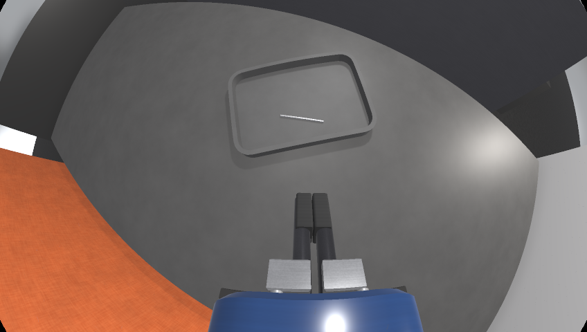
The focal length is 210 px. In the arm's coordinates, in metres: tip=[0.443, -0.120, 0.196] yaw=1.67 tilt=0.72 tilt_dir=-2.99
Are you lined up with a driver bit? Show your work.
Driver bit: pixel (302, 118)
Where the gripper would land if lowered vertically: (308, 198)
Error right in the picture ≈ -0.011 m
Error up in the picture ≈ 0.129 m
Picture right, in the arm's axes = (cos(yaw), sin(yaw)) = (cos(1.67), sin(1.67)) = (-0.099, 0.995)
Picture up, in the arm's axes = (-sin(yaw), cos(yaw)) = (-0.995, -0.099)
Move = error right × picture right + error up × picture up = -0.011 × (-0.099, 0.995) + 0.129 × (-0.995, -0.099) = (-0.127, -0.024) m
Goal = tip + move = (0.443, -0.120) + (-0.127, -0.024) = (0.316, -0.144) m
Length of the move = √((-0.127)² + (-0.024)²) = 0.129 m
Lined up (within 0.02 m)? 0.129 ≥ 0.02, so no
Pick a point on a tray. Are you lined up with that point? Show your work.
Tray: pixel (299, 95)
Where the gripper would land if lowered vertically: (308, 198)
Error right in the picture ≈ -0.017 m
Error up in the picture ≈ 0.174 m
Picture right, in the arm's axes = (cos(yaw), sin(yaw)) = (cos(1.67), sin(1.67)) = (-0.099, 0.995)
Picture up, in the arm's axes = (-sin(yaw), cos(yaw)) = (-0.995, -0.099)
Move = error right × picture right + error up × picture up = -0.017 × (-0.099, 0.995) + 0.174 × (-0.995, -0.099) = (-0.171, -0.034) m
Goal = tip + move = (0.443, -0.120) + (-0.171, -0.034) = (0.272, -0.154) m
Length of the move = √((-0.171)² + (-0.034)²) = 0.174 m
Lined up (within 0.02 m)? 0.174 ≥ 0.02, so no
